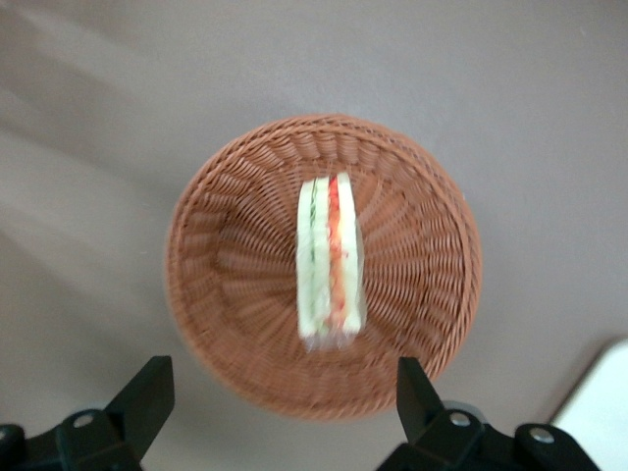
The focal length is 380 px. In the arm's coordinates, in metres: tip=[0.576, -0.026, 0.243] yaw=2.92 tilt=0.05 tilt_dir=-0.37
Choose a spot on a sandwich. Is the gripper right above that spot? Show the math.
Sandwich: pixel (330, 261)
Spot straight below the gripper: (309, 280)
Error right in the image ≈ 0.017 m
Error up in the image ≈ 0.013 m
Image right, in the arm's axes = (cos(yaw), sin(yaw)) = (cos(2.92), sin(2.92)) = (-0.976, 0.220)
Image up, in the arm's axes = (-sin(yaw), cos(yaw)) = (-0.220, -0.976)
Move = error right × image right + error up × image up = 0.017 × (-0.976, 0.220) + 0.013 × (-0.220, -0.976) = (-0.019, -0.009) m
Target = tip + move = (0.576, -0.026) + (-0.019, -0.009) = (0.557, -0.035) m
Distance to move = √((-0.019)² + (-0.009)²) = 0.021 m
Lined up (within 0.02 m)? 0.021 ≥ 0.02, so no
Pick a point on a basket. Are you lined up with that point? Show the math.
Basket: pixel (215, 293)
Spot straight below the gripper: (309, 280)
Error right in the image ≈ -0.104 m
Error up in the image ≈ -0.038 m
Image right, in the arm's axes = (cos(yaw), sin(yaw)) = (cos(2.92), sin(2.92)) = (-0.976, 0.220)
Image up, in the arm's axes = (-sin(yaw), cos(yaw)) = (-0.220, -0.976)
Move = error right × image right + error up × image up = -0.104 × (-0.976, 0.220) + (-0.038) × (-0.220, -0.976) = (0.110, 0.014) m
Target = tip + move = (0.576, -0.026) + (0.110, 0.014) = (0.686, -0.012) m
Distance to move = √(0.110² + 0.014²) = 0.111 m
Lined up (within 0.02 m)? 0.111 ≥ 0.02, so no
